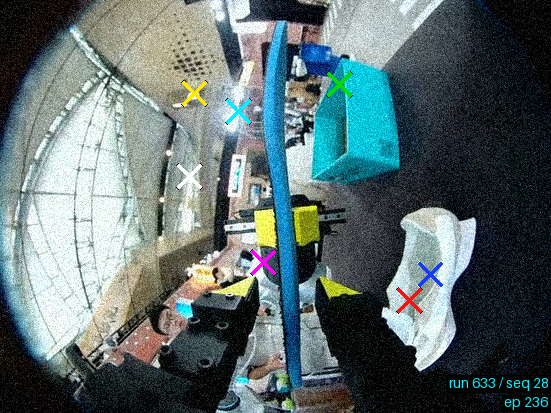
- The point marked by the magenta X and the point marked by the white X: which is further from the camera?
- the point marked by the white X
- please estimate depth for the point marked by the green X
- 45.1 centimetres
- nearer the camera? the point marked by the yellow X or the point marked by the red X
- the point marked by the red X
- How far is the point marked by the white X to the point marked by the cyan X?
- 300.6 centimetres
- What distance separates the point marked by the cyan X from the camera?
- 555.4 centimetres
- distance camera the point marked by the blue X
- 17.3 centimetres
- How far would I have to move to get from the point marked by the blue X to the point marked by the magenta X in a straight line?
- 22.2 centimetres
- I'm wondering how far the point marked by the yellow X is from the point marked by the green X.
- 683.3 centimetres
